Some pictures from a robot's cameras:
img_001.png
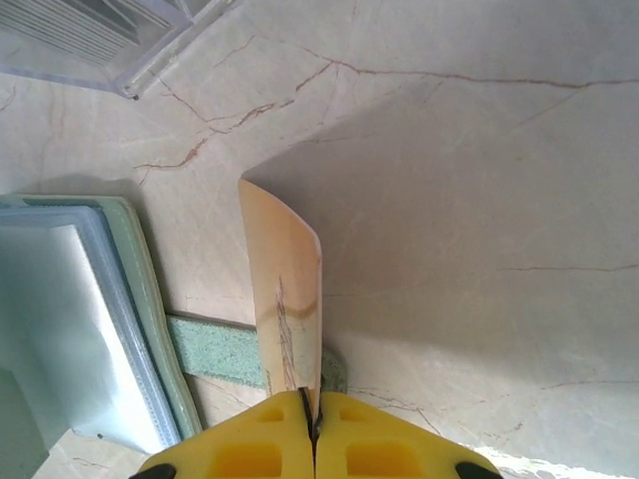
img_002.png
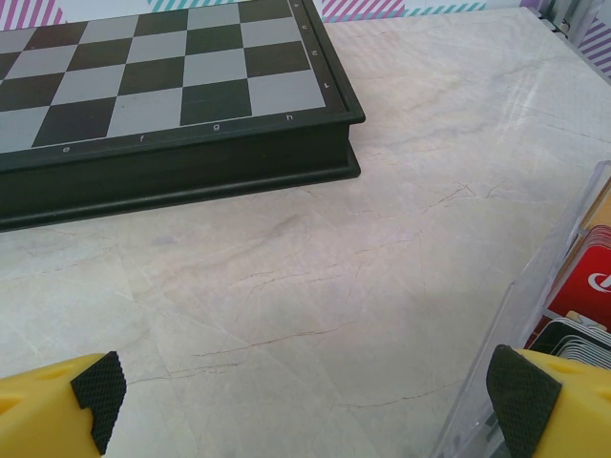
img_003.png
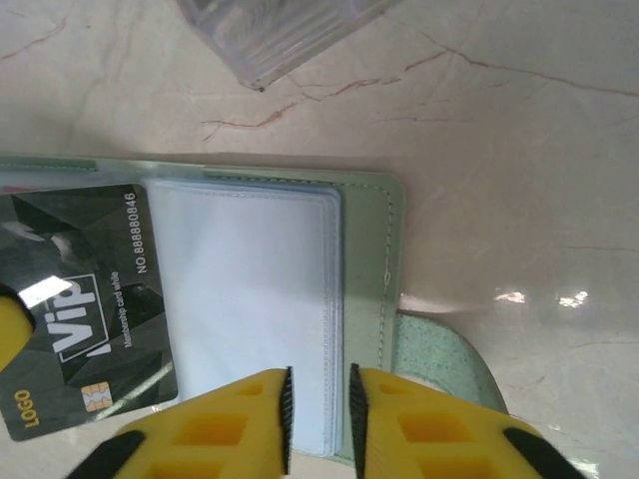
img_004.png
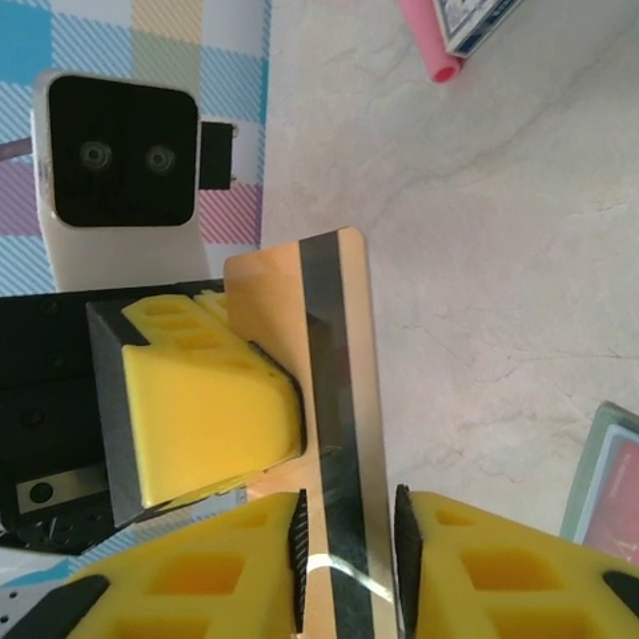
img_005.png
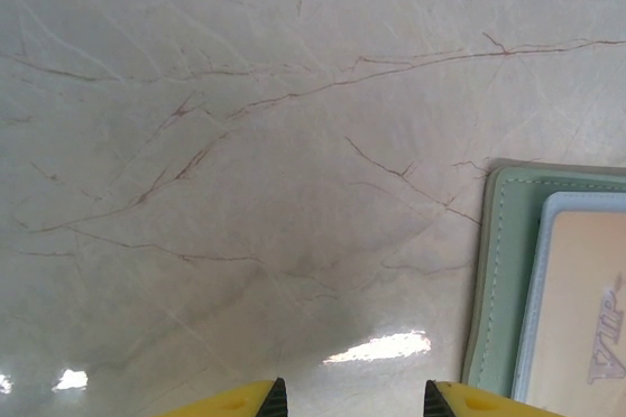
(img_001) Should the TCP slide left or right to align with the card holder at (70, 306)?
left
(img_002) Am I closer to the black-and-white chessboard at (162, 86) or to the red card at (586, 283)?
the red card
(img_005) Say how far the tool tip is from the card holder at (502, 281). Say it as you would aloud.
five centimetres
